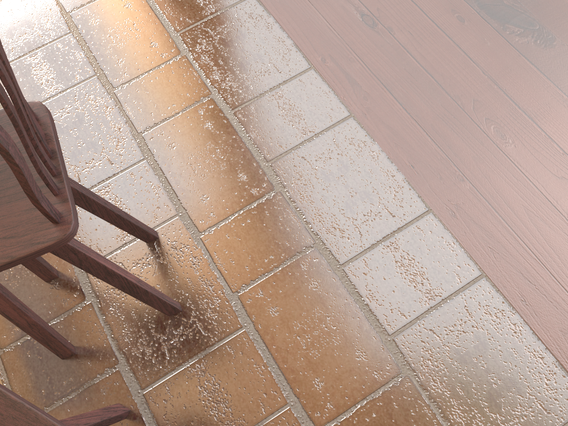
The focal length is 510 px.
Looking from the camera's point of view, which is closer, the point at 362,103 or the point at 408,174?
the point at 408,174

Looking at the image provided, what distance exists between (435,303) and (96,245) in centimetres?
128

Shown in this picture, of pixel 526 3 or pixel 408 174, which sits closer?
pixel 408 174

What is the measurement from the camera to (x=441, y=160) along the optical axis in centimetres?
202

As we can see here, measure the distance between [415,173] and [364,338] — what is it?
2.22ft

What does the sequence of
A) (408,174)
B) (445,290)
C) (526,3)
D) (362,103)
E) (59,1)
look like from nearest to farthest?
(445,290) → (408,174) → (362,103) → (526,3) → (59,1)

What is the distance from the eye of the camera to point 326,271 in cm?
187

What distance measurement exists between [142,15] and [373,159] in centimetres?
132

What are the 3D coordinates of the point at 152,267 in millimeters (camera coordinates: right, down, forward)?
(-494, 205, 1915)

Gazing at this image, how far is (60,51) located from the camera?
92.9 inches

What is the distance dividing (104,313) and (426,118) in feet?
4.83

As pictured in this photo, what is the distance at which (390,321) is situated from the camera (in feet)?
5.85

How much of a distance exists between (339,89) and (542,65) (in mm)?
867

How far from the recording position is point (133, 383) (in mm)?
1753

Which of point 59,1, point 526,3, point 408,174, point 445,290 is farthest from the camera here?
point 59,1

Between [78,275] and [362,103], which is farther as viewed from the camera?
[362,103]

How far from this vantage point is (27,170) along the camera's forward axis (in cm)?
87

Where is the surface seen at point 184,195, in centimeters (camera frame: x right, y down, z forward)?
(-39, -7, 203)

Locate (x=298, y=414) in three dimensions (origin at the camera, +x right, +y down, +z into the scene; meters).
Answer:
(0.05, 0.67, 1.68)

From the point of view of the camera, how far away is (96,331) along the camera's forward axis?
6.01 feet

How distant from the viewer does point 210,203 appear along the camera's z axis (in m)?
2.00

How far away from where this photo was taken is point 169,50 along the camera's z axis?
7.61 ft

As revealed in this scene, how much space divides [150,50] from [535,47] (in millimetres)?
1699
